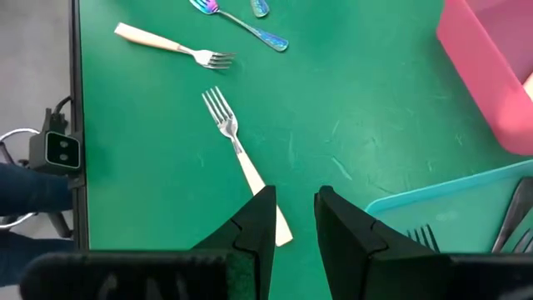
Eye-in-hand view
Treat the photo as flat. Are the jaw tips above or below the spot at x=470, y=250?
In the photo, the jaw tips are above the spot at x=470, y=250.

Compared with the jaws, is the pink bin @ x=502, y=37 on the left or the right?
From what I can see, right.

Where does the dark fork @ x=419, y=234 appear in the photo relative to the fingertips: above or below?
In the photo, the dark fork @ x=419, y=234 is below the fingertips.

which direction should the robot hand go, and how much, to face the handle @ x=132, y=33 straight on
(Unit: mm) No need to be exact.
Jog 213mm to the left and 80mm up.

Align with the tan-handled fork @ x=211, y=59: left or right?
Confirmed: left.

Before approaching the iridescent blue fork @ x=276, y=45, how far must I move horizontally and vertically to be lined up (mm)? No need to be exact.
The move is 3mm to the left and 62mm up.

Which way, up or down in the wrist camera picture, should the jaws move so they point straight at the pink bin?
Up, in the camera frame.

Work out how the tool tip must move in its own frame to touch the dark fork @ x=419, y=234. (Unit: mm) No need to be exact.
The hand-frame displacement from the fingertips to the dark fork @ x=419, y=234 is 133mm to the right, 110mm down and 118mm forward.

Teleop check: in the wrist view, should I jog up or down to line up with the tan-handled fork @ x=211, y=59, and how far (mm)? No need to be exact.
Should be 44mm up.

